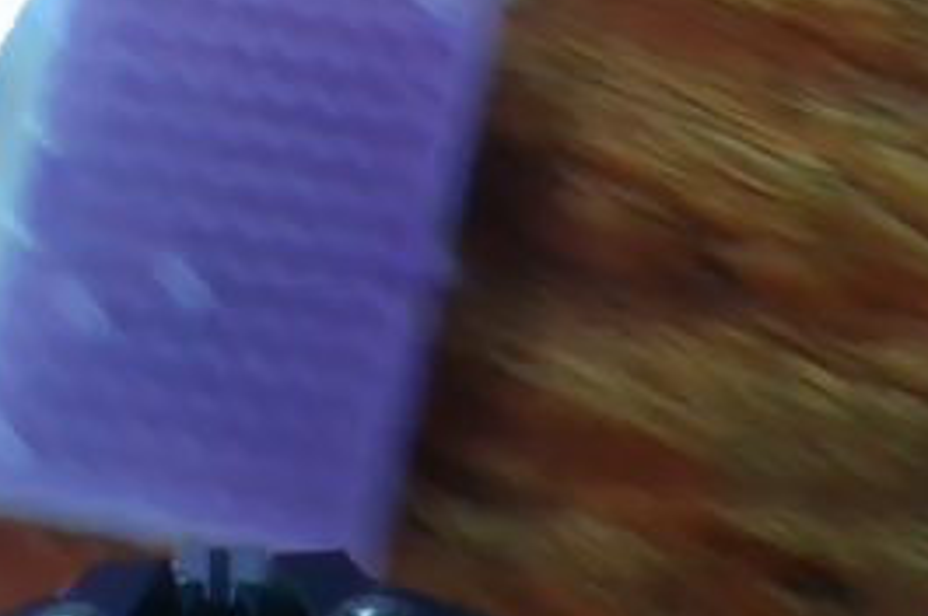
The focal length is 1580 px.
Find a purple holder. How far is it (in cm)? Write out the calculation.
Pixel: (204, 341)
Edges: (24, 186), (449, 274)
Span in the image = √((449 − 24)² + (274 − 186)²) = 434 px
Physical span ≈ 8.2 cm
Depth = focal length × physical span / span in the image = 1580 × 8.2 / 434 = 29.9 cm
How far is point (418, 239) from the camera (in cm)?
29.7
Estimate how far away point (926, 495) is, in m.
0.339
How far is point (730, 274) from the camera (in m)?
0.343
